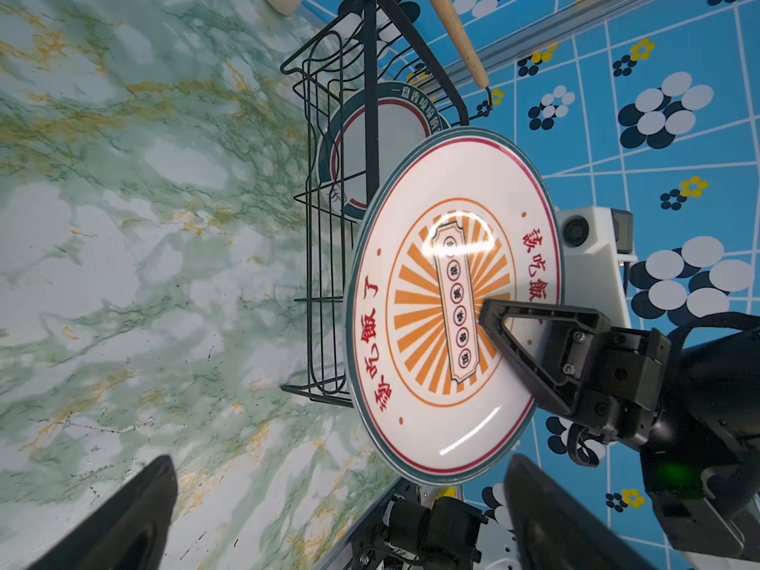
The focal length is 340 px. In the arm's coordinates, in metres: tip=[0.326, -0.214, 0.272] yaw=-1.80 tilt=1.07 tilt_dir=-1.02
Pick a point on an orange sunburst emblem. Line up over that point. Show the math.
Orange sunburst emblem: at (436, 322)
Going straight down, the gripper lands at: (59, 400)
Gap right in the image: about 0.099 m
Gap up in the image: about 0.047 m
Image right, in the arm's axes = (cos(yaw), sin(yaw)) = (cos(-1.80), sin(-1.80)) = (-0.227, -0.974)
Image up, in the arm's axes = (-sin(yaw), cos(yaw)) = (0.974, -0.227)
Move = gap right * image right + gap up * image up = 0.099 * (-0.227, -0.974) + 0.047 * (0.974, -0.227) = (0.023, -0.107) m
New position = tip + move = (0.326, -0.214) + (0.023, -0.107) = (0.349, -0.321) m
Distance to move = sqrt(0.023^2 + (-0.107)^2) = 0.109 m
Lined up to begin with (within 0.02 m)? 0.109 >= 0.02, so no
